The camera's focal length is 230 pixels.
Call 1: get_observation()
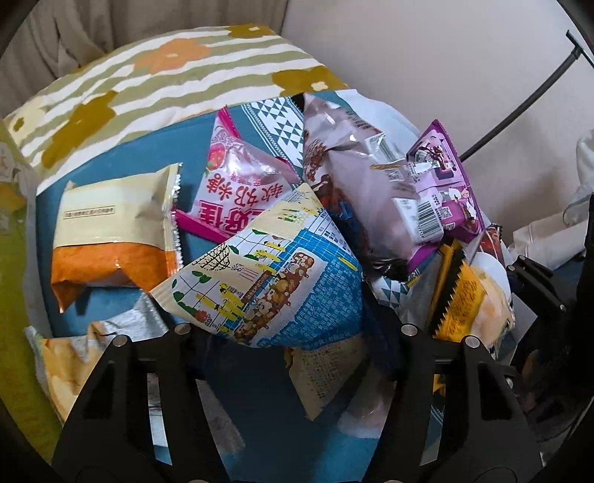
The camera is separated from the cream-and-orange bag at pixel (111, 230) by 9.9 centimetres.
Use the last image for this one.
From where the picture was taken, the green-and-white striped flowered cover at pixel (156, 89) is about 46.3 centimetres away.
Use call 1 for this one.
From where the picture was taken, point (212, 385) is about 11.9 centimetres away.
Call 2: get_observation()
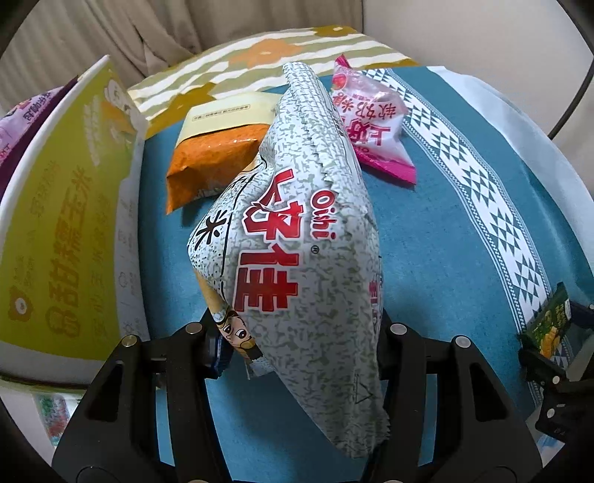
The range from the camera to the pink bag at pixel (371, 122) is 15.4 centimetres.
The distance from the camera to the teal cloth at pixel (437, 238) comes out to 14.3 centimetres.
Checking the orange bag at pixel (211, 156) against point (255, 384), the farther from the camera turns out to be the orange bag at pixel (211, 156).
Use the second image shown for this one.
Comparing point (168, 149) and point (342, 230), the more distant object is point (168, 149).
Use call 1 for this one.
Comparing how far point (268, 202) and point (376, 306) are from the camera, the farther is point (268, 202).
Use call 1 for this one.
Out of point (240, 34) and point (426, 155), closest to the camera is point (426, 155).
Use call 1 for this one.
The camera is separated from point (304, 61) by 63.9 centimetres.
